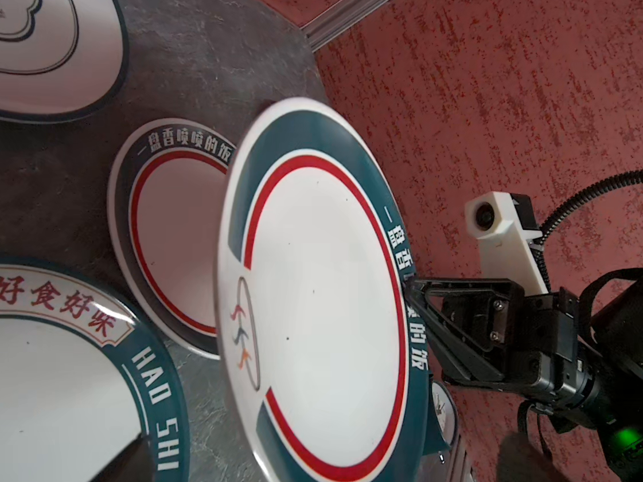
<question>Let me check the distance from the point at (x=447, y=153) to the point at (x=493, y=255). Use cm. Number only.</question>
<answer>39.3</answer>
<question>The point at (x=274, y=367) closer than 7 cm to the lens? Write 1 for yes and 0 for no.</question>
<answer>0</answer>
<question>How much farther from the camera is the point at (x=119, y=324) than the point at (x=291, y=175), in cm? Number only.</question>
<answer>5.1</answer>
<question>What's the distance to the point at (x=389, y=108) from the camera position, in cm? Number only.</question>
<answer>69.4</answer>
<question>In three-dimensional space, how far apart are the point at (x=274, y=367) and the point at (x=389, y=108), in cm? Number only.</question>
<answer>62.7</answer>
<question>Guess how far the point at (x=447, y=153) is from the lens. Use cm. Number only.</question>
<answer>66.1</answer>
